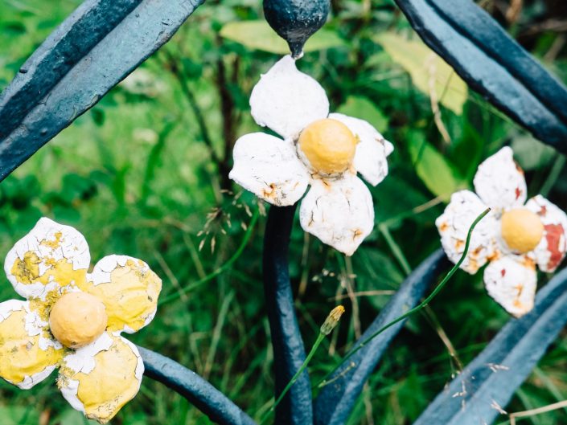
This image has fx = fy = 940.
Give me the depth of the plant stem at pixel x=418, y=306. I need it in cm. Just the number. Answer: 47.3
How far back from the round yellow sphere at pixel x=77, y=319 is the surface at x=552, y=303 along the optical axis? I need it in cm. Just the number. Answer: 15.4
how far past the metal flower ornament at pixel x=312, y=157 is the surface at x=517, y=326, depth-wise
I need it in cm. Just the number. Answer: 12.4
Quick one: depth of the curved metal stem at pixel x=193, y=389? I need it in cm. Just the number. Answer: 46.3
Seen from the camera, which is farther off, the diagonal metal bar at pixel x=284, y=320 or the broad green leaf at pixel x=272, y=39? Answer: broad green leaf
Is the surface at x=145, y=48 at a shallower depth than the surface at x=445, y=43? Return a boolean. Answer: true
